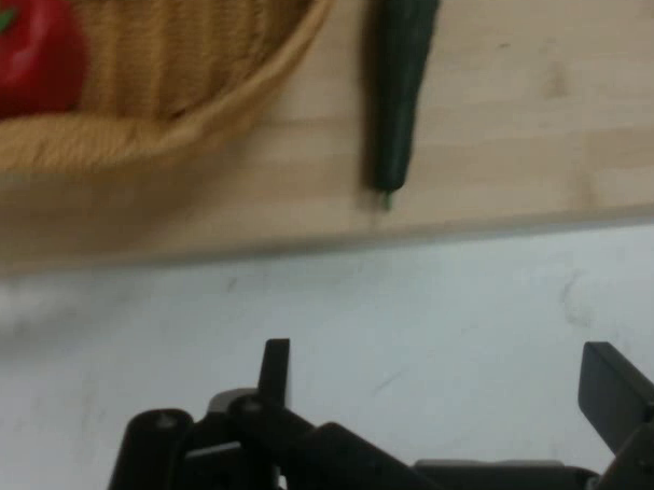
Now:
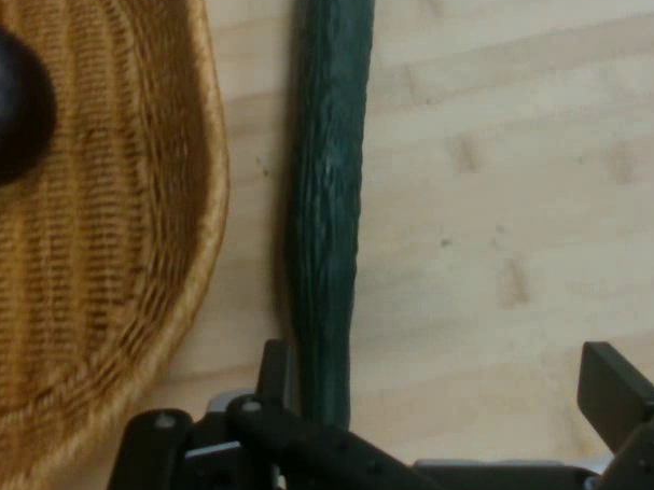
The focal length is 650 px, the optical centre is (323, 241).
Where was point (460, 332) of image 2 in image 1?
[506, 111]
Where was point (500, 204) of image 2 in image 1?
[553, 21]
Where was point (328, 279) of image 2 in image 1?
[409, 46]
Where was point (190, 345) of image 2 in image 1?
[290, 97]
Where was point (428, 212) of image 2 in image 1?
[492, 21]
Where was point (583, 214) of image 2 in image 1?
[619, 36]
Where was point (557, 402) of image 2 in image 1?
[576, 167]
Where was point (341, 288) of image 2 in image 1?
[418, 55]
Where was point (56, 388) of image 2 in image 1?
[187, 111]
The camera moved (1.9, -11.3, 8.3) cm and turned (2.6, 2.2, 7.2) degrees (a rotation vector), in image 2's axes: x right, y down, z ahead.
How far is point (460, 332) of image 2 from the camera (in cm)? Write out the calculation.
Same point in image 1: (506, 111)
Lens distortion: small
With the camera's turn undone = (506, 111) rotated by (-2.6, -2.2, -7.2) degrees = (462, 123)
Disparity in y = 123 - 332 = -209 px
Pixels from centre = 123 - 241 = -118 px
Depth = (focal length × move down - pixels from centre × move ahead) / disparity = (650 × (-11.3) - (-118) × 8.3) / (-209) = (-7345 - (-979.4)) / (-209) = -6365.6 / (-209) = 30.5 cm
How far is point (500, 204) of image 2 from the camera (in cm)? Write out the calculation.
Same point in image 1: (553, 21)
Lens distortion: small
With the camera's turn undone = (553, 21) rotated by (-2.6, -2.2, -7.2) degrees = (496, 31)
Disparity in y = 31 - 204 = -173 px
Pixels from centre = 31 - 241 = -210 px
Depth = (focal length × move down - pixels from centre × move ahead) / disparity = (650 × (-11.3) - (-210) × 8.3) / (-173) = (-7345 - (-1743)) / (-173) = -5602 / (-173) = 32.4 cm
